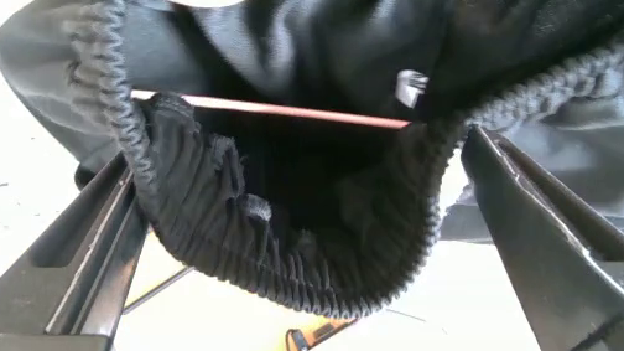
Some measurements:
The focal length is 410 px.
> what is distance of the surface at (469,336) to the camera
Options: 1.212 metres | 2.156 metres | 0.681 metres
1.212 metres
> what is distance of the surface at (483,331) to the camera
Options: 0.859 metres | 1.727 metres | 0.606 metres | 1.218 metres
1.218 metres
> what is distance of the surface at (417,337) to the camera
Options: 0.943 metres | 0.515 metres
0.943 metres
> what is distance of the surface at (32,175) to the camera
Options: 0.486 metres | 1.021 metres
0.486 metres
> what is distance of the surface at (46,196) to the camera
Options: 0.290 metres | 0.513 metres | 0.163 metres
0.513 metres
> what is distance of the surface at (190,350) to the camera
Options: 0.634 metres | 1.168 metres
1.168 metres
